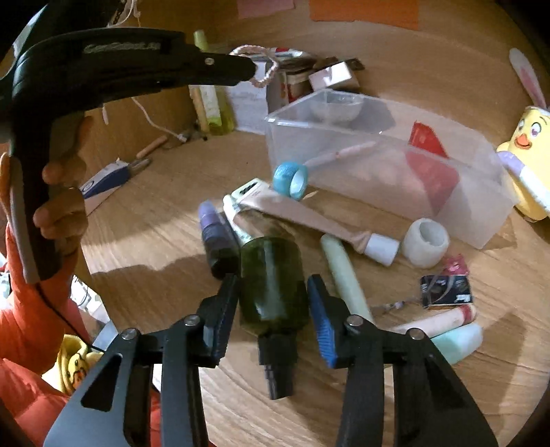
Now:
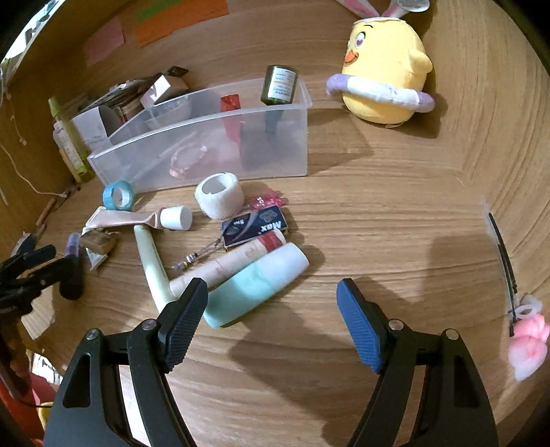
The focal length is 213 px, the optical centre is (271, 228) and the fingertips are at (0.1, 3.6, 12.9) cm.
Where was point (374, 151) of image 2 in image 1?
[517, 243]
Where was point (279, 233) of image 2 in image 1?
[472, 309]
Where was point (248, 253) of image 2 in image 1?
[454, 322]
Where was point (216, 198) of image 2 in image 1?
[435, 251]
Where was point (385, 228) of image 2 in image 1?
[520, 326]
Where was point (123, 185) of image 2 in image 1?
[303, 172]
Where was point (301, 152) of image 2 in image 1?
[490, 231]
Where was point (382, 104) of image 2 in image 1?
[536, 203]
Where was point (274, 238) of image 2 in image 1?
[469, 313]
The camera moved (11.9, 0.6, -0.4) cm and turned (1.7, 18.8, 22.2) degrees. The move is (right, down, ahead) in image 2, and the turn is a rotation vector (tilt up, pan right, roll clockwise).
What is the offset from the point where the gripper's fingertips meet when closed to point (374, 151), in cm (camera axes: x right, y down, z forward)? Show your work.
In image 1: (517, 243)
Lens distortion: too large to triangulate
Depth ~ 22.0 cm
Right of the camera ~ 12.3 cm
Down from the camera ~ -9.2 cm
From the fingertips = (right, down, depth) - fingertips = (12.3, -9.2, 22.0) - (0.1, 3.6, 12.9) = (12.2, -12.8, 9.1) cm
Is that point where the fingertips would close? no
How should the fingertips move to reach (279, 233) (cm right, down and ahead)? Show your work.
In image 1: (472, 309)
Lens distortion: too large to triangulate
Depth ~ 14.2 cm
Right of the camera = (x - centre x) * depth / focal length = (279 - 271) * 14.2 / 213 = 0.5 cm
Down from the camera = (y - centre y) * depth / focal length = (233 - 228) * 14.2 / 213 = 0.3 cm
From the fingertips = (right, down, depth) - fingertips = (0.5, 0.3, 14.2) - (0.1, 3.6, 12.9) = (0.4, -3.3, 1.3) cm
Is that point where the fingertips would close? no
